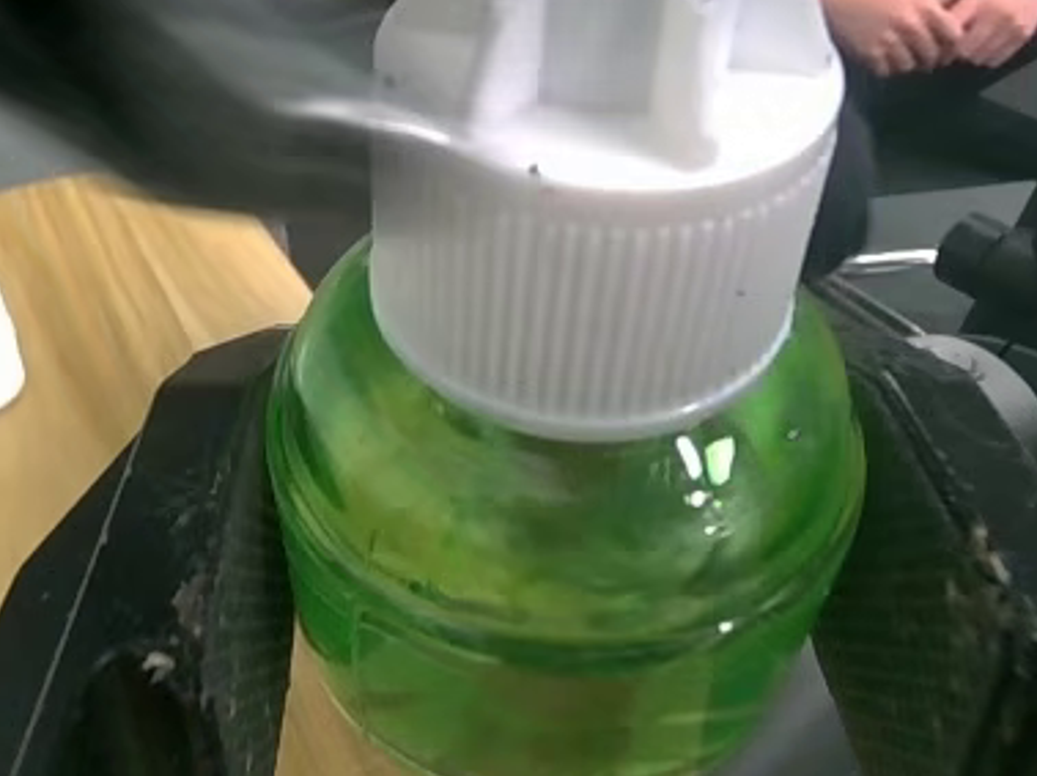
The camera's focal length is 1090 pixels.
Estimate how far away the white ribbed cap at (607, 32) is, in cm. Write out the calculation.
Real span: about 2.4 cm
Endpoints: (383, 27), (827, 38)
Span in the image = sqrt((827 - 383)^2 + (38 - 27)^2) = 444 px
Depth = focal length * real span / span in the image = 1090 * 2.4 / 444 = 5.9 cm
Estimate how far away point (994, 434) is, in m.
0.07
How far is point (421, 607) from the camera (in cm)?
6.4
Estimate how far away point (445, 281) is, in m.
0.06
